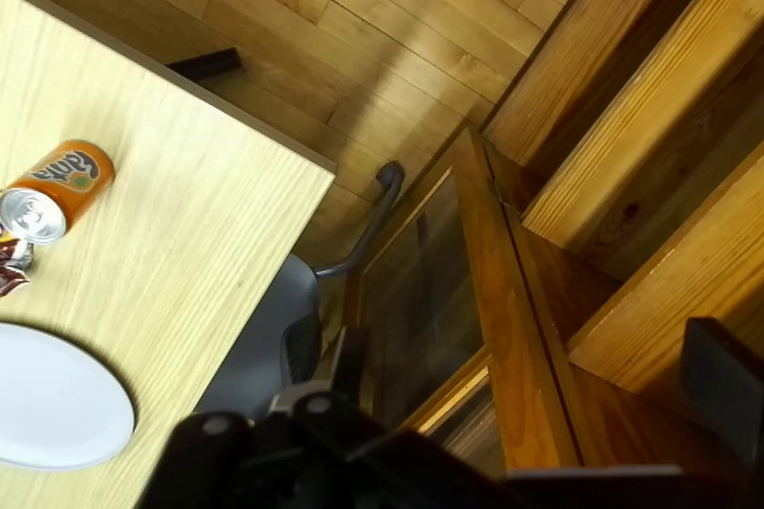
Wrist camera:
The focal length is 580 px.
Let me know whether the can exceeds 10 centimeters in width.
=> no
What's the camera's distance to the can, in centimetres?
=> Roughly 49.5 centimeters.
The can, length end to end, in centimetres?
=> Somewhere around 11.2 centimeters.
